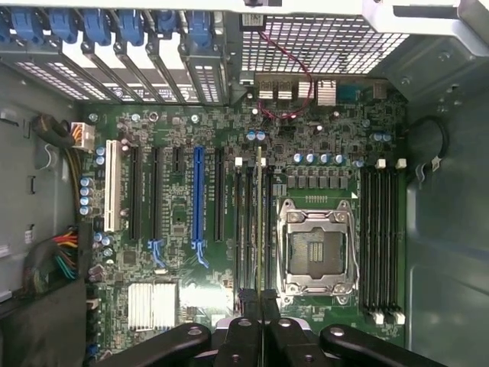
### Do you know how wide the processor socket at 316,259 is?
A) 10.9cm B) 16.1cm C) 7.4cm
C

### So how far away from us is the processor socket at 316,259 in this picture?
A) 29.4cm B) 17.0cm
A

